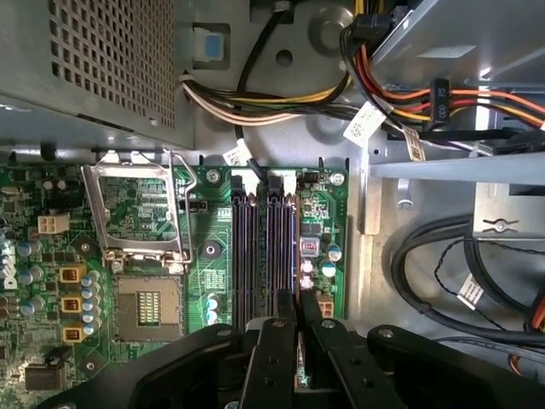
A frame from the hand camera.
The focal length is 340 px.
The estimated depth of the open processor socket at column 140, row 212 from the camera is 20cm.
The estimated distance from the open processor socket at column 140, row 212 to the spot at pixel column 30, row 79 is 14cm.
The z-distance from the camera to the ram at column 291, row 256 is 20cm.
